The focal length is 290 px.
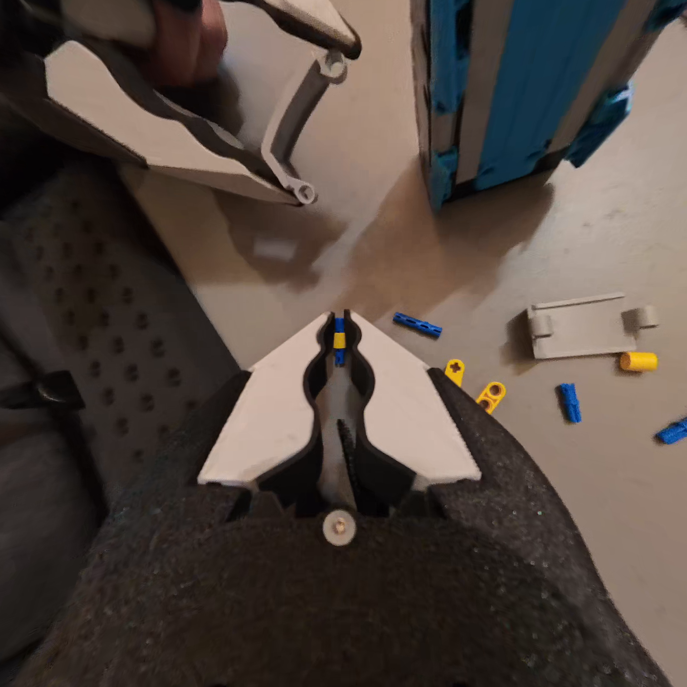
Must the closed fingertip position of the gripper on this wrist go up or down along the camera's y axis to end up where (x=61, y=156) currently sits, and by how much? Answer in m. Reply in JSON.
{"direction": "up", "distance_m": 0.121}

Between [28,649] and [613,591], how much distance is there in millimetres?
282

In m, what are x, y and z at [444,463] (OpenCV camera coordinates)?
(0.023, 0.028, 0.067)

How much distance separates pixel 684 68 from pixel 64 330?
0.352m

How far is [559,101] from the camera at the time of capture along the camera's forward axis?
0.281 feet

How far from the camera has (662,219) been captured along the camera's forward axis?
0.386 ft

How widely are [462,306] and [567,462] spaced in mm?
79

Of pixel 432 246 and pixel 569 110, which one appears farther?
pixel 432 246

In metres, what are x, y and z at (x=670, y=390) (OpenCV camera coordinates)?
(0.128, 0.018, 0.113)

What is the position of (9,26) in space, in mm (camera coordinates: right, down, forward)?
(-116, -111, 101)

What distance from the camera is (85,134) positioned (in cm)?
11.6

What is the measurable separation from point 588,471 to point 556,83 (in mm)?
137

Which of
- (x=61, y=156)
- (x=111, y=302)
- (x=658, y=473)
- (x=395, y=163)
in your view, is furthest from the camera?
(x=61, y=156)

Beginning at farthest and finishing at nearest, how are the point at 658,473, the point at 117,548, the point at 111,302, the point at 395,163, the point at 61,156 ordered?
the point at 61,156 > the point at 111,302 > the point at 395,163 > the point at 658,473 > the point at 117,548

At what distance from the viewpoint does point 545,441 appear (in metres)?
0.124

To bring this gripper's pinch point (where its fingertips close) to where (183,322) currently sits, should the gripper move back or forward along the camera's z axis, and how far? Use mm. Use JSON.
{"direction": "forward", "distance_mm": 19}

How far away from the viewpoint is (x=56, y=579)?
0.167m

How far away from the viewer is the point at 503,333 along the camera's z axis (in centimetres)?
13.2

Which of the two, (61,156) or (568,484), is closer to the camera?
(568,484)

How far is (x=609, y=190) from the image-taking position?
0.124 meters

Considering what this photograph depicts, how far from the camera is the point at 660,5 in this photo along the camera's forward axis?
0.064m

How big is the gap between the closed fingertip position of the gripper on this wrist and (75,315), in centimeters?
18.1

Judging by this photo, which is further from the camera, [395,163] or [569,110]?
[395,163]

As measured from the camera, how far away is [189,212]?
196 millimetres

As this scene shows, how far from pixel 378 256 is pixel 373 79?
10.3 centimetres

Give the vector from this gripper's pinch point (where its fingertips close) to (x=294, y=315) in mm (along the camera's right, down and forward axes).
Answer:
(-27, -1, 14)

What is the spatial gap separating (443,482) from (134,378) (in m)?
0.182
